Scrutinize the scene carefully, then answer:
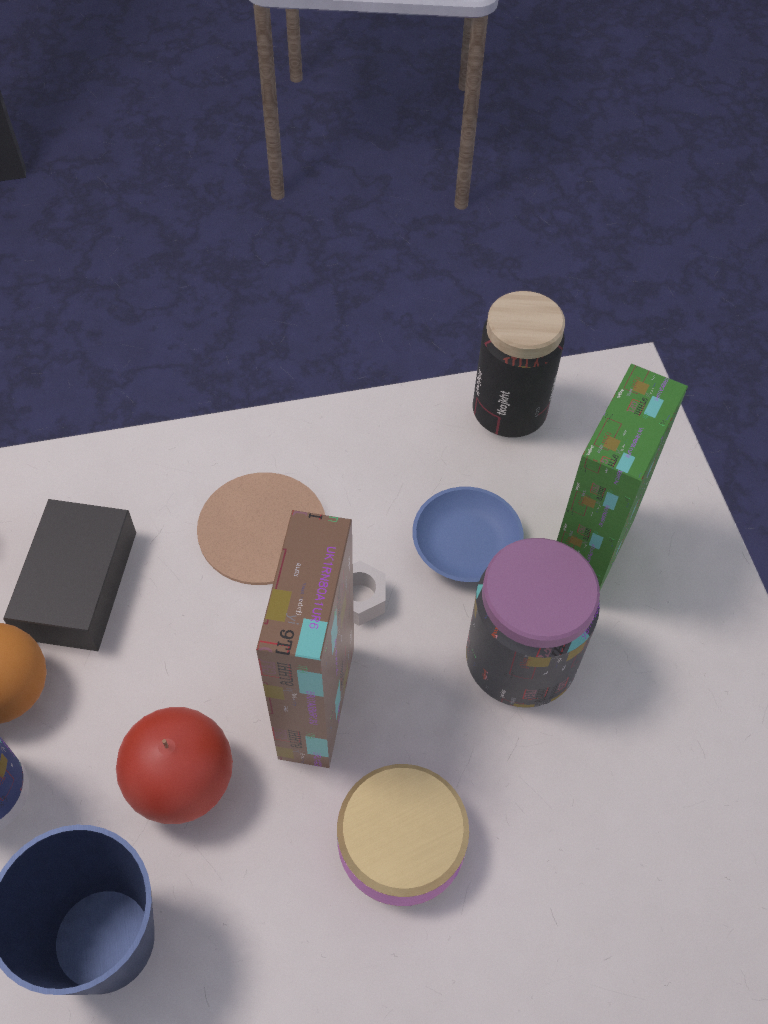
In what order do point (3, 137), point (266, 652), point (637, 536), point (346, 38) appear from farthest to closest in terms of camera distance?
point (346, 38) → point (3, 137) → point (637, 536) → point (266, 652)

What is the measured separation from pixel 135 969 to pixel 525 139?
2070 mm

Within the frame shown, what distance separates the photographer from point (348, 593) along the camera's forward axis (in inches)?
27.20

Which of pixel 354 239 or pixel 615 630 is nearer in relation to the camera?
pixel 615 630

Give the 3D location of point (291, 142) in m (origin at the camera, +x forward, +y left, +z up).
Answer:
(2.335, 0.199, 0.795)

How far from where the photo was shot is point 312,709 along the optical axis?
659 millimetres

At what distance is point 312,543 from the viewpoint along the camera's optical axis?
0.63 metres

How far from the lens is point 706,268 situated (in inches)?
84.90

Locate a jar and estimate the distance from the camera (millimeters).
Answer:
(518, 363), 816 millimeters

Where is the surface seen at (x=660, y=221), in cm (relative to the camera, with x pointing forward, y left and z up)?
(222.5, -56.7, 59.6)

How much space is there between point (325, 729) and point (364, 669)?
10.8cm

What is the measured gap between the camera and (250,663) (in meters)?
0.79

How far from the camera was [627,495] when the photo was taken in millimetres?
689

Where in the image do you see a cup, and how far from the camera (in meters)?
(75,913), 0.691 meters

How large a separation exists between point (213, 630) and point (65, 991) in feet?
0.92

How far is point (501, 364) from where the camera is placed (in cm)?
82.2

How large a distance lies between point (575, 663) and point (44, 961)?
1.250ft

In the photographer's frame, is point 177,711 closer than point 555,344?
Yes

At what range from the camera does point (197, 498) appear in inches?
33.96
